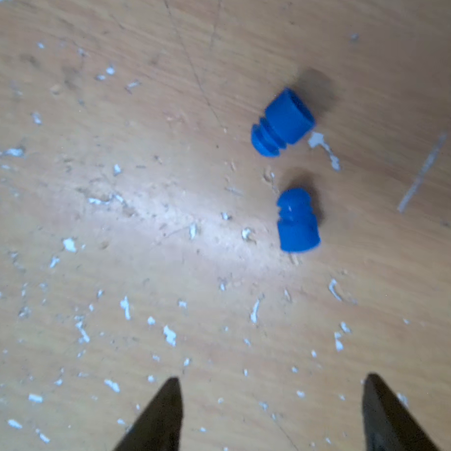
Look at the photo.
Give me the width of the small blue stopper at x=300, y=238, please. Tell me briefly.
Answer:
Approximately 0.014 m.
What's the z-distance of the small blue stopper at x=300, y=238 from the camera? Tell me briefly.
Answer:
Looks like 0.120 m.
